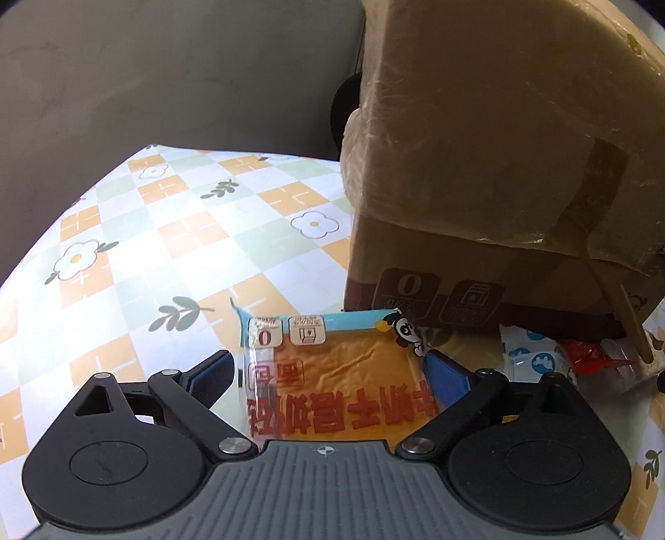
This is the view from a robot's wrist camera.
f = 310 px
point x=146, y=112/point x=69, y=346 closer to camera:
point x=69, y=346
estimated depth of point x=467, y=259 (inches):
6.3
nearer item, point x=498, y=308 vs point x=391, y=389:
point x=391, y=389
distance between point x=178, y=73 and point x=498, y=308 (inches):
41.3
lens-to-point x=178, y=73 distance (inches):
29.0
point x=69, y=346–point x=467, y=259 distance (inches):
10.5
